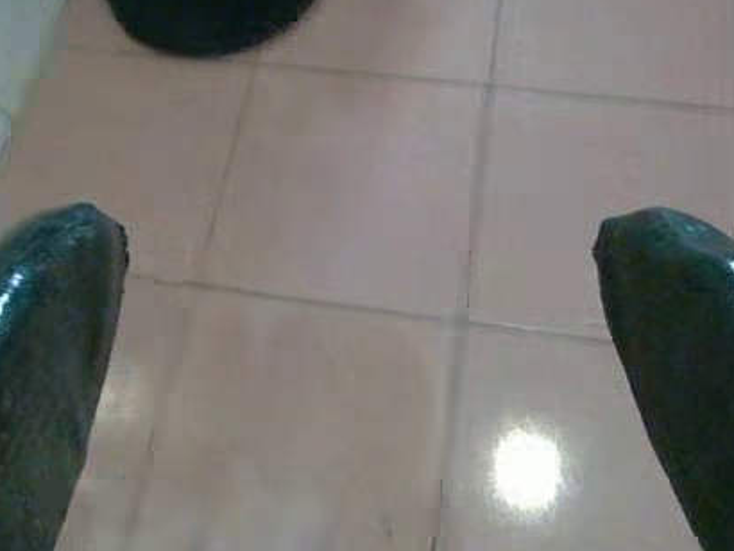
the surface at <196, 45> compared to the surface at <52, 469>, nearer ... The surface at <52, 469>.
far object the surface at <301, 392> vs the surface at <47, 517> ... The surface at <301, 392>.
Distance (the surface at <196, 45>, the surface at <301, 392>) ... 44.1 centimeters.
